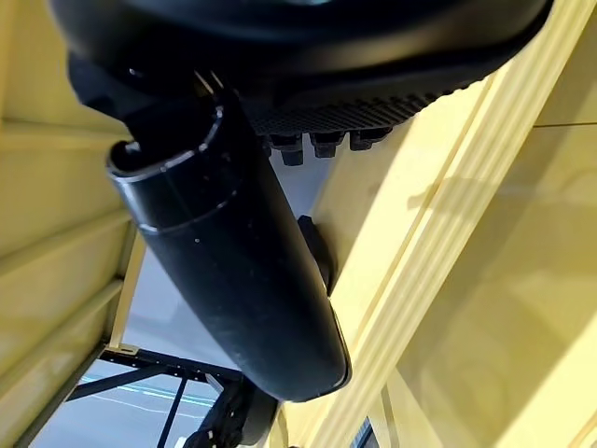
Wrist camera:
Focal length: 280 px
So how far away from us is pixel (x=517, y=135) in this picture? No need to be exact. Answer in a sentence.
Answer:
Pixel (x=517, y=135) has a depth from the camera of 20 cm.
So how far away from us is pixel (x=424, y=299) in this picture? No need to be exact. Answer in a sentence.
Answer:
Pixel (x=424, y=299) has a depth from the camera of 23 cm.
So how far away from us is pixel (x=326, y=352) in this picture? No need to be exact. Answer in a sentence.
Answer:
Pixel (x=326, y=352) has a depth from the camera of 8 cm.
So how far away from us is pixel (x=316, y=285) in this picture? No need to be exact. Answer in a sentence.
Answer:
Pixel (x=316, y=285) has a depth from the camera of 7 cm.
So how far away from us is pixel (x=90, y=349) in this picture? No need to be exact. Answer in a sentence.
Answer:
Pixel (x=90, y=349) has a depth from the camera of 57 cm.
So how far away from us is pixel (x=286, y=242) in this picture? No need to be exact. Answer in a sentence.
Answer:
Pixel (x=286, y=242) has a depth from the camera of 6 cm.
